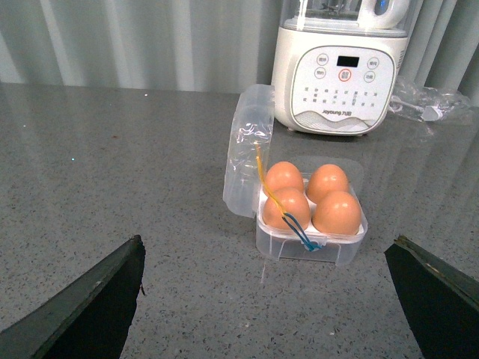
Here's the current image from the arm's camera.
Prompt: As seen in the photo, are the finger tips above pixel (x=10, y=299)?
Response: yes

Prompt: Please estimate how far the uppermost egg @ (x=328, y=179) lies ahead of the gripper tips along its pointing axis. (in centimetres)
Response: approx. 17.6 centimeters

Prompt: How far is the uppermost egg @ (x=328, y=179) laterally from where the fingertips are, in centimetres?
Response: right by 7.8 centimeters

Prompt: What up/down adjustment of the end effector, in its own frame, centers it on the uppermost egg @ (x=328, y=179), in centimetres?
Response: down by 7.1 centimeters

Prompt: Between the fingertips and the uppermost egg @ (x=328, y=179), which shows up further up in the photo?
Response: the uppermost egg @ (x=328, y=179)

